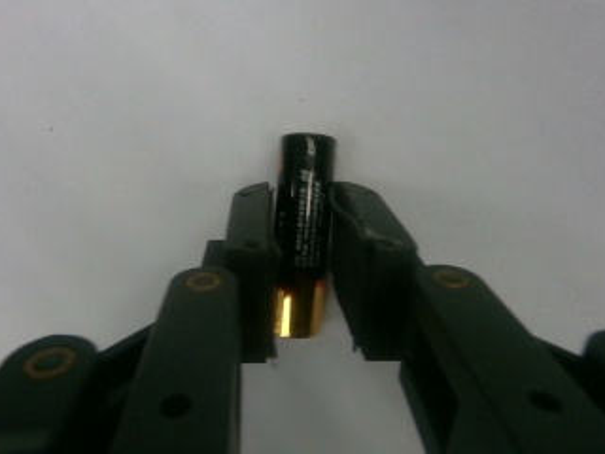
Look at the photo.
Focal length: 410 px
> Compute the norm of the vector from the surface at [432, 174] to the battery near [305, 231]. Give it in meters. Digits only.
0.040
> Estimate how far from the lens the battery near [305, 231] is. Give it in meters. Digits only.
0.093
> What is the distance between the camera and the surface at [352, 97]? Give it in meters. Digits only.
0.109
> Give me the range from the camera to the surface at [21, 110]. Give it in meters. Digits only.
0.116
